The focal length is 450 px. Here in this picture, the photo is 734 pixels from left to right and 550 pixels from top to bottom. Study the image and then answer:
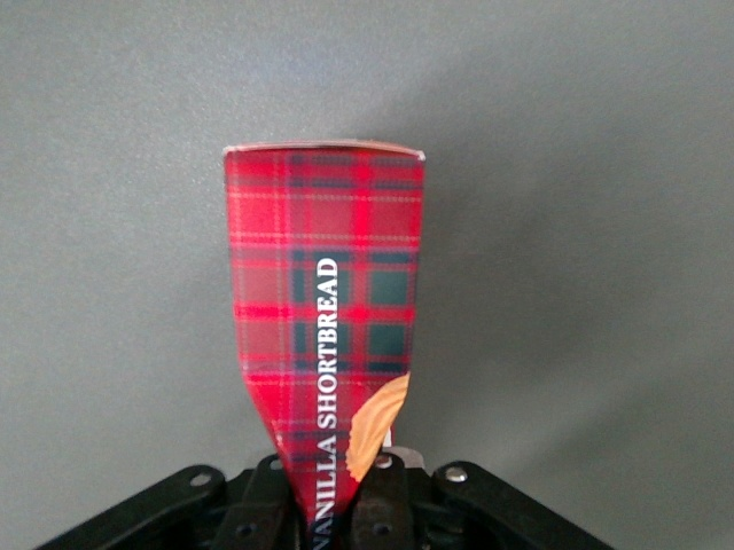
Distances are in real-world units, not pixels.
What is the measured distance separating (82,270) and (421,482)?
170 millimetres

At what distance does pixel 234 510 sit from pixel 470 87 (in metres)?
0.169

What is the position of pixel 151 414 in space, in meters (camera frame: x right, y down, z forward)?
(-0.106, 0.064, 0.214)

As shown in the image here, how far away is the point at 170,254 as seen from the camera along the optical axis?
7.60 inches

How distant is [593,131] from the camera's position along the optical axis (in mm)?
187

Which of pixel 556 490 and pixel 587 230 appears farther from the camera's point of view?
pixel 556 490

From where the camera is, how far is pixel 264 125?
0.591ft

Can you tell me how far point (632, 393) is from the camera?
223 millimetres

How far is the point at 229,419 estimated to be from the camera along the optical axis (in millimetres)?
217

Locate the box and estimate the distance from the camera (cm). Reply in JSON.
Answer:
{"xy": [327, 311], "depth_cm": 9.5}

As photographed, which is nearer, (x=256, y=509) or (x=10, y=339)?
(x=256, y=509)

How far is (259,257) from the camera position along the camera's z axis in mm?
92

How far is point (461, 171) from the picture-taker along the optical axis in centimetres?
18.9

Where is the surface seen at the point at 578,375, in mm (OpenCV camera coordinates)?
(103, 47, 219)

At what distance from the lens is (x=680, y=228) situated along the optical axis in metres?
0.201

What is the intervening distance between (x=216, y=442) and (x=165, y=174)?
0.130 meters

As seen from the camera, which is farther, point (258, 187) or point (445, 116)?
point (445, 116)

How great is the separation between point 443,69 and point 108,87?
0.435 ft
